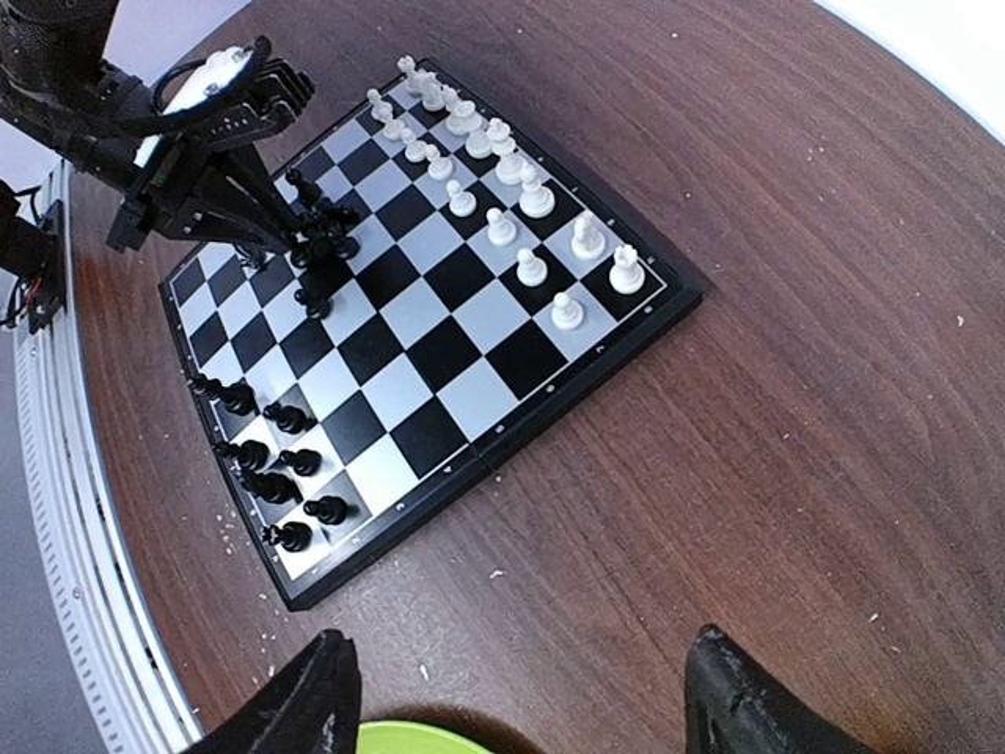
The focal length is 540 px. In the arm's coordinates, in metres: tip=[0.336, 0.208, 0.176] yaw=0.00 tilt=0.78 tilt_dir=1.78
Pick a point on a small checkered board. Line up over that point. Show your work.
Small checkered board: pixel (437, 365)
Going straight down, the gripper lands at: (588, 594)
Offset right in the picture ≈ -0.072 m
Offset up in the picture ≈ 0.119 m
Picture right, in the arm's axes = (cos(yaw), sin(yaw)) = (cos(0.00), sin(0.00)) = (1.000, 0.000)
Picture up, in the arm's axes = (-sin(yaw), cos(yaw)) = (0.000, 1.000)
Move = offset right × picture right + offset up × picture up = -0.072 × (1.000, 0.000) + 0.119 × (0.000, 1.000) = (-0.072, 0.119) m
Target = tip + move = (0.336, 0.208) + (-0.072, 0.119) = (0.264, 0.327) m
Distance to move = √((-0.072)² + 0.119²) = 0.139 m
Already lined up (within 0.02 m)? 0.139 ≥ 0.02, so no
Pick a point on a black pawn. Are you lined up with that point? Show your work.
Black pawn: pixel (330, 509)
Going straight down, the gripper lands at: (588, 594)
Offset right in the picture ≈ -0.129 m
Offset up in the picture ≈ 0.043 m
Picture right, in the arm's axes = (cos(yaw), sin(yaw)) = (cos(0.00), sin(0.00)) = (1.000, 0.000)
Picture up, in the arm's axes = (-sin(yaw), cos(yaw)) = (0.000, 1.000)
Move = offset right × picture right + offset up × picture up = -0.129 × (1.000, 0.000) + 0.043 × (0.000, 1.000) = (-0.129, 0.043) m
Target = tip + move = (0.336, 0.208) + (-0.129, 0.043) = (0.207, 0.251) m
Distance to move = √((-0.129)² + 0.043²) = 0.136 m
Lined up (within 0.02 m)? 0.136 ≥ 0.02, so no
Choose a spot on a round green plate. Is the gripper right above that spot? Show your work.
Round green plate: pixel (385, 734)
Going straight down, the gripper lands at: (588, 594)
Offset right in the picture ≈ -0.104 m
Offset up in the picture ≈ -0.079 m
Picture right, in the arm's axes = (cos(yaw), sin(yaw)) = (cos(0.00), sin(0.00)) = (1.000, 0.000)
Picture up, in the arm's axes = (-sin(yaw), cos(yaw)) = (0.000, 1.000)
Move = offset right × picture right + offset up × picture up = -0.104 × (1.000, 0.000) + (-0.079) × (0.000, 1.000) = (-0.104, -0.079) m
Target = tip + move = (0.336, 0.208) + (-0.104, -0.079) = (0.232, 0.129) m
Distance to move = √((-0.104)² + (-0.079)²) = 0.131 m
Lined up (within 0.02 m)? 0.131 ≥ 0.02, so no
